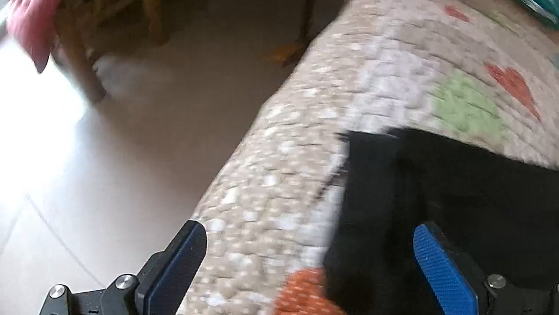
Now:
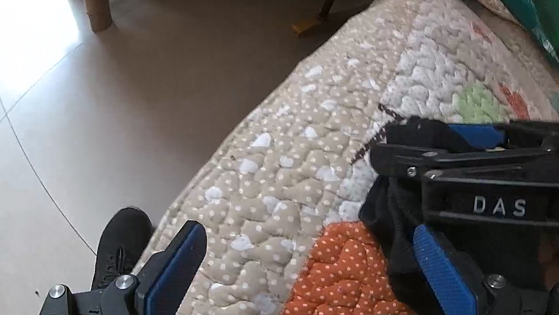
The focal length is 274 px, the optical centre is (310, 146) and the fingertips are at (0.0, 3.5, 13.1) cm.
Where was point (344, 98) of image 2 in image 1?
[300, 136]
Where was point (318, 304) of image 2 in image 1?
out of view
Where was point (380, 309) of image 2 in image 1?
out of view
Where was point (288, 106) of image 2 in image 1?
[251, 156]
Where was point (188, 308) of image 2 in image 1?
out of view
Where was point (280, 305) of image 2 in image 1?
out of view
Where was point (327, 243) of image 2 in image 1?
[292, 292]
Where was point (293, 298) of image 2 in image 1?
out of view
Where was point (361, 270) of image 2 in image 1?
out of view
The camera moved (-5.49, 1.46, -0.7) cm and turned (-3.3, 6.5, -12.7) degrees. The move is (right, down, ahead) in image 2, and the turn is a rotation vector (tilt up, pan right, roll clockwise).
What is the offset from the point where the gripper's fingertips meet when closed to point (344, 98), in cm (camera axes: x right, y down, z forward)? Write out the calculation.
Match in image 1: (300, 136)
Lens distortion: small
With the camera's turn undone = (300, 136) rotated by (3.3, -6.5, 12.7) degrees = (273, 115)
Parallax in x = 273 - 344 = -71 px
Pixels from centre = 273 - 310 = -37 px
Depth = (focal length × move right - pixels from centre × move ahead) / parallax = (274 × (-5.49) - (-37) × (-0.7)) / (-71) = (-1504.26 - 25.9) / (-71) = -1530.16 / (-71) = 21.6 cm
Right of the camera = (x - centre x) × depth / focal length = (344 - 310) × 21.6 / 274 = 2.7 cm
Down from the camera = (y - centre y) × depth / focal length = (98 - 146) × 21.6 / 274 = -3.8 cm
Offset = (right, down, depth) - fingertips = (2.7, -3.8, 21.6) - (0.0, 3.5, 13.1) = (2.7, -7.3, 8.5) cm
Between the fingers? no
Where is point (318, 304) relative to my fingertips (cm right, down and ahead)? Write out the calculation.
Match in image 1: out of view, so can't triangulate
Depth ≈ 13.5 cm
Right of the camera ≈ 0.5 cm
Down from the camera ≈ 8.8 cm
Offset = (right, down, depth) - fingertips = (0.5, 8.8, 13.5) - (0.0, 3.5, 13.1) = (0.5, 5.3, 0.4) cm
Between the fingers? no
